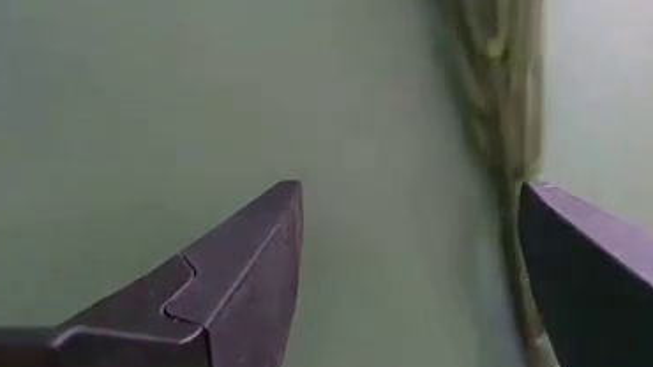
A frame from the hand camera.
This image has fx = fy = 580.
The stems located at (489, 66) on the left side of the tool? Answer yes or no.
no

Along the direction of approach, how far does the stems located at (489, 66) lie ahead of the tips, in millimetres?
35

